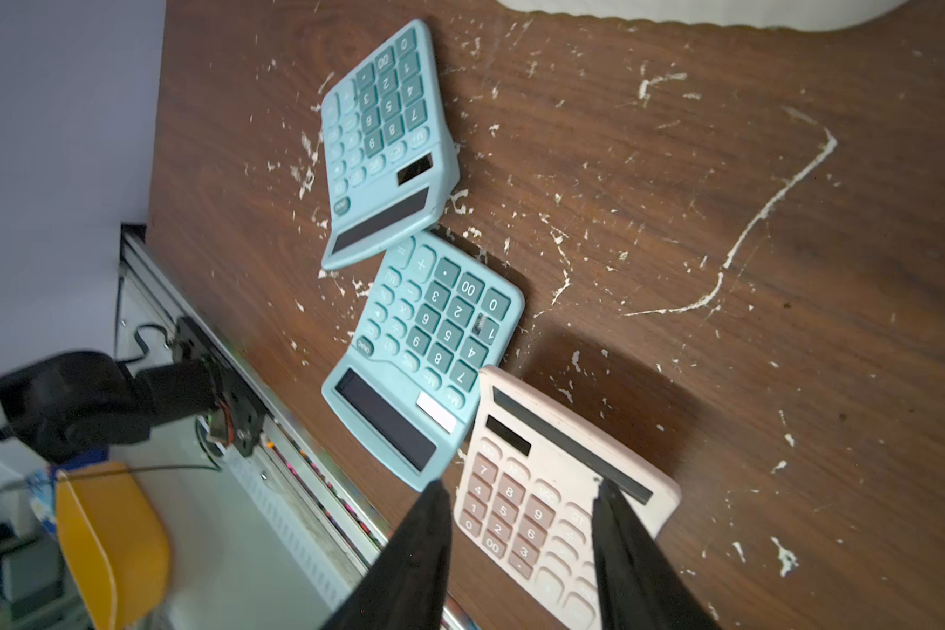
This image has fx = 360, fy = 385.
To place the pale pink plastic calculator near (541, 456) at the teal calculator near (390, 154), the robot would have to move it horizontally to the left in the image.
Vertical direction in the photo, the pale pink plastic calculator near (541, 456) to the teal calculator near (390, 154): up.
